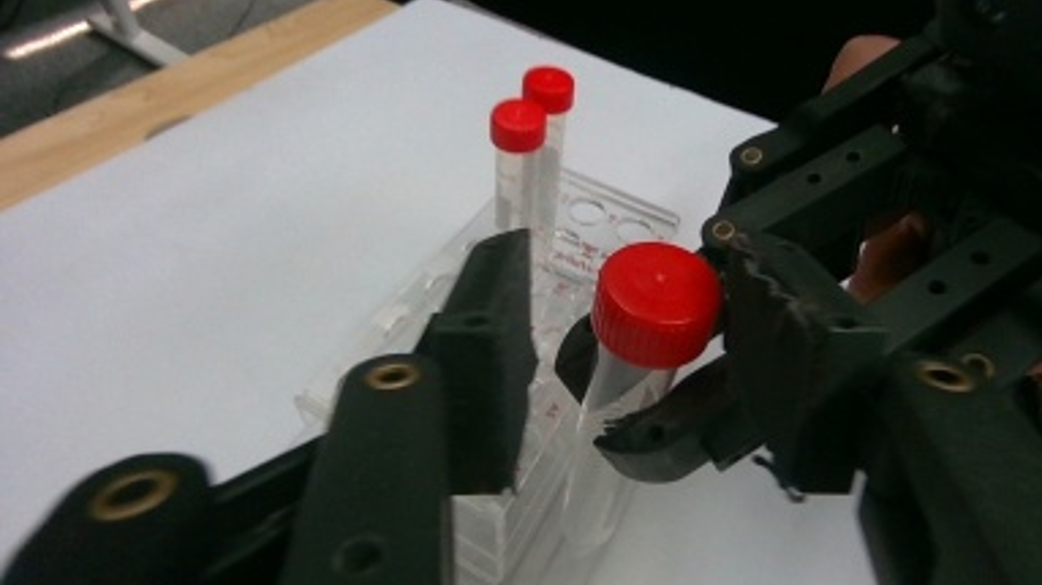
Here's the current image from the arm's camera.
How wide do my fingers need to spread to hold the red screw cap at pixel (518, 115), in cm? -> 2.0 centimetres
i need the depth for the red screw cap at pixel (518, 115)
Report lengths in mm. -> 216 millimetres
